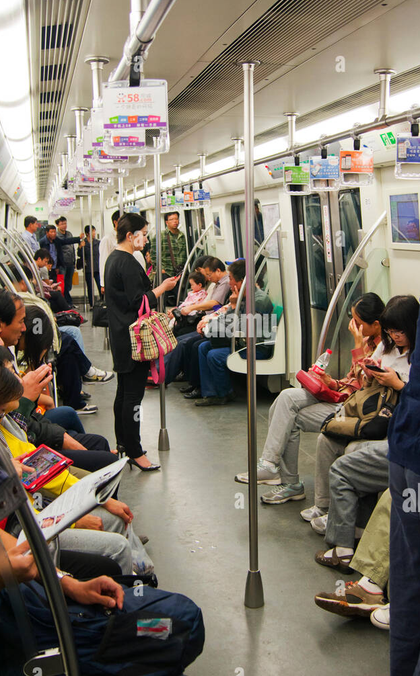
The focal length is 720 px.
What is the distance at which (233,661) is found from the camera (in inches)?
117

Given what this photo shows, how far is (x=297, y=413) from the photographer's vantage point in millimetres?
4629

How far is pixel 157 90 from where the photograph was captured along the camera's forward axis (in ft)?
12.9

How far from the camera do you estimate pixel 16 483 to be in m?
1.48

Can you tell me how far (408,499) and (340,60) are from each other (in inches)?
126

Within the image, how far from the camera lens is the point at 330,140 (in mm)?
5315

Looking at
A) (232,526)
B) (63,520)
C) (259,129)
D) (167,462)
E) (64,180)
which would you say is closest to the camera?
(63,520)

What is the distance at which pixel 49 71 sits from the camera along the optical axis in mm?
5663

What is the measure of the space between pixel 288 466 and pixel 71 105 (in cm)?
418

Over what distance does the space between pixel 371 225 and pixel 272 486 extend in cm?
230

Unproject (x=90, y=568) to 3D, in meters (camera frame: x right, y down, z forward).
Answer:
(-0.43, 0.82, 2.57)

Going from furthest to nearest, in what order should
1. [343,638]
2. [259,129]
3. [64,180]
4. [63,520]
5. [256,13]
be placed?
[64,180] > [259,129] > [256,13] > [343,638] > [63,520]

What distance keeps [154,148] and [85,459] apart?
1.75m

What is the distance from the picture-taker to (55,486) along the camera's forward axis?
3.14m

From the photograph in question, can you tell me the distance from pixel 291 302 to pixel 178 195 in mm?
2947

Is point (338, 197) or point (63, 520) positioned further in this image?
point (338, 197)

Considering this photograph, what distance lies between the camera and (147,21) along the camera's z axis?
296 centimetres

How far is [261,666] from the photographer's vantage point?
2943 millimetres

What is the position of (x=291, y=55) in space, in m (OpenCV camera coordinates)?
(0.50, -1.72, 4.40)

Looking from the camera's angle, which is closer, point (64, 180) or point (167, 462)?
point (167, 462)

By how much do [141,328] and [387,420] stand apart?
1906 millimetres

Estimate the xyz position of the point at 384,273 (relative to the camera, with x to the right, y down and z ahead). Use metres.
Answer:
(1.35, -0.50, 5.53)

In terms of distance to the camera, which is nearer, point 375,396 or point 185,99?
point 375,396
